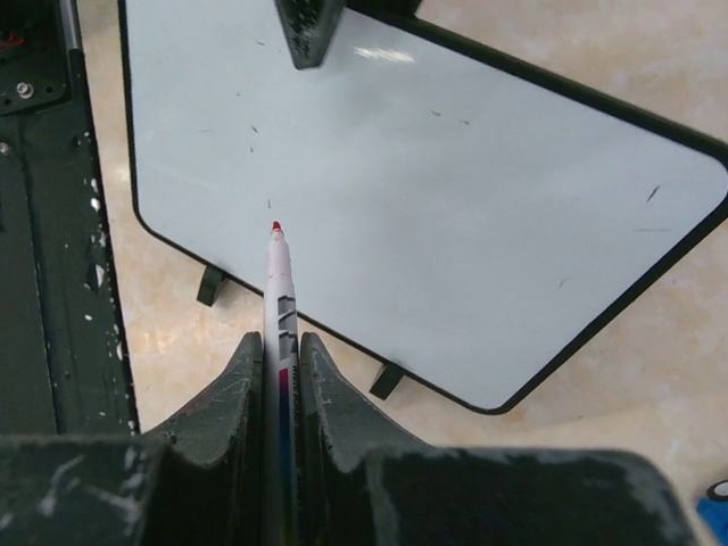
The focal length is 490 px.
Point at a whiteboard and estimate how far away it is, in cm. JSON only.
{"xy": [453, 205], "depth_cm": 24.0}
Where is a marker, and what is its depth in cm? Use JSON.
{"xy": [280, 283], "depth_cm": 15.4}
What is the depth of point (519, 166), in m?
0.214
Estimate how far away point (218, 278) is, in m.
0.365
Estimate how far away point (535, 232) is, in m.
0.229
